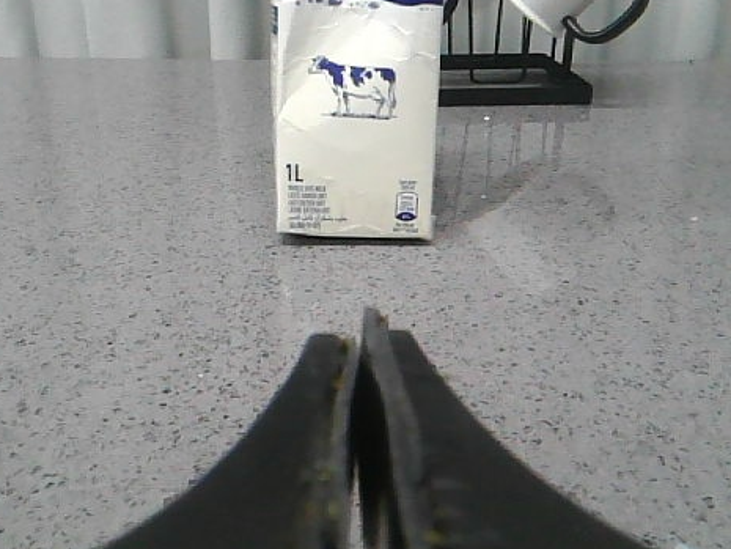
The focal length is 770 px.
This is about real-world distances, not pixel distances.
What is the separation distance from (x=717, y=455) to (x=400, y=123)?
17.8cm

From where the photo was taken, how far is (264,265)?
349 millimetres

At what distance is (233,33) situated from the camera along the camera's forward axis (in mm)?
728

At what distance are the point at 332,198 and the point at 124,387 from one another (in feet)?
0.428

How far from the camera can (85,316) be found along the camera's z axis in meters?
0.310

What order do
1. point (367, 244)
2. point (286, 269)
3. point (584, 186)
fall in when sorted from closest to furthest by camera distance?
point (286, 269)
point (367, 244)
point (584, 186)

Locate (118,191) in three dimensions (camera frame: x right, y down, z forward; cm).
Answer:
(-13.9, -4.7, 43.2)

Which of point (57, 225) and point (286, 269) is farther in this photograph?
point (57, 225)

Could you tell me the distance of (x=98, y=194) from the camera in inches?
16.83

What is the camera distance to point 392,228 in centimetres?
36.0

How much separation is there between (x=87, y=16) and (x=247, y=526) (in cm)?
75.7

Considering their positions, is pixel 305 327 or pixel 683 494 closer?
pixel 683 494

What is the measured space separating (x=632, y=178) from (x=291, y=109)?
8.70 inches

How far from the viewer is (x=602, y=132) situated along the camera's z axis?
52.8 centimetres

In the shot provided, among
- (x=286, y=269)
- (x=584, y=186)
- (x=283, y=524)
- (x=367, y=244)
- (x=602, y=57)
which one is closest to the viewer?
(x=283, y=524)

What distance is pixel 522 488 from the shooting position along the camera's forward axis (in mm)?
76

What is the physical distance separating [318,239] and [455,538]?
0.309 meters

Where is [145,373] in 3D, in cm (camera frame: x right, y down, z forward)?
(-7.7, 3.5, 27.5)

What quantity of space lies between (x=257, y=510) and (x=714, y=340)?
26.4cm

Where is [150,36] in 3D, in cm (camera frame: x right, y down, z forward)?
(-21.0, -23.1, 73.5)

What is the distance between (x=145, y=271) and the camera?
0.344 metres

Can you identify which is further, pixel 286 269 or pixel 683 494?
pixel 286 269

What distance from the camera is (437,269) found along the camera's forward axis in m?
0.346
